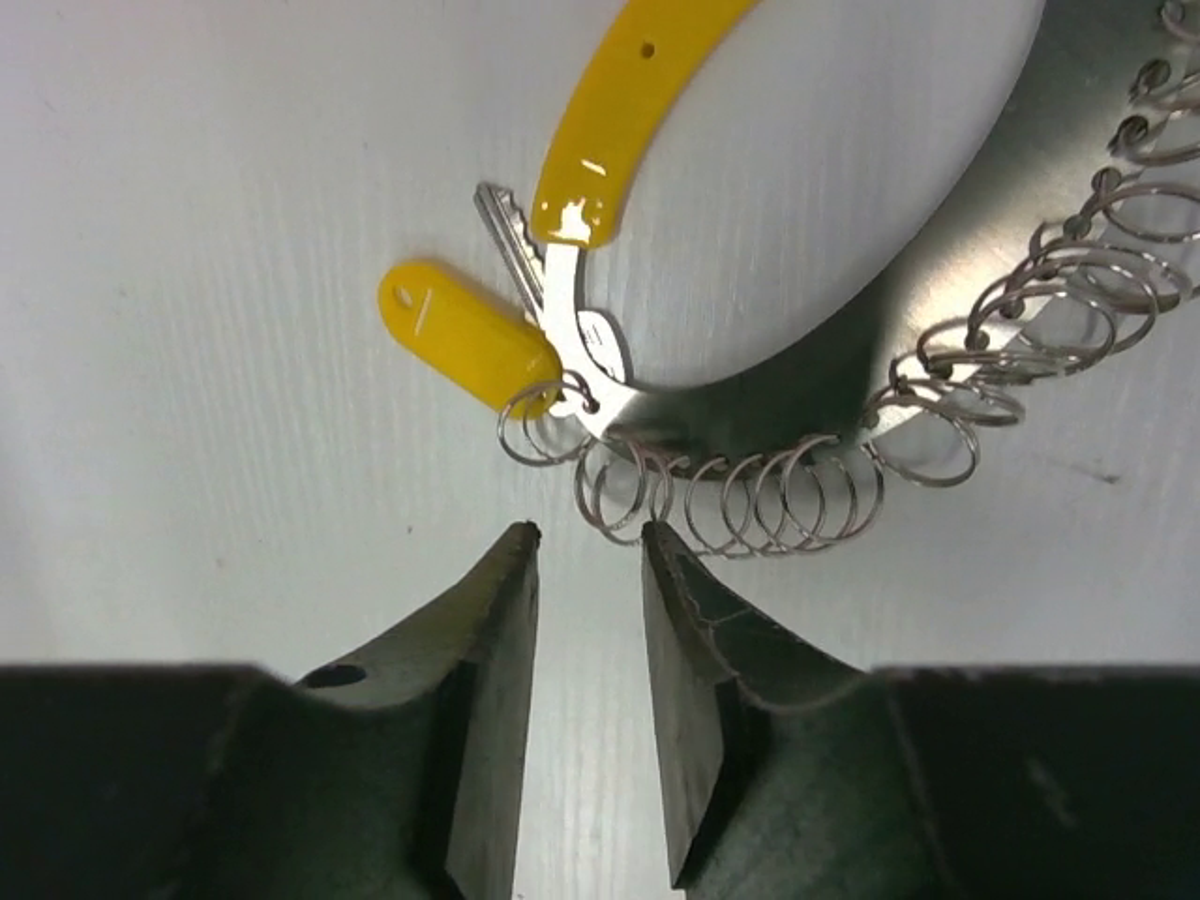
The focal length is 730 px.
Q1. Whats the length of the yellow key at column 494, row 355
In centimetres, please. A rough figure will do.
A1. 4

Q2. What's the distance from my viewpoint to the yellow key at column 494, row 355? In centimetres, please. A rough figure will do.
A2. 17

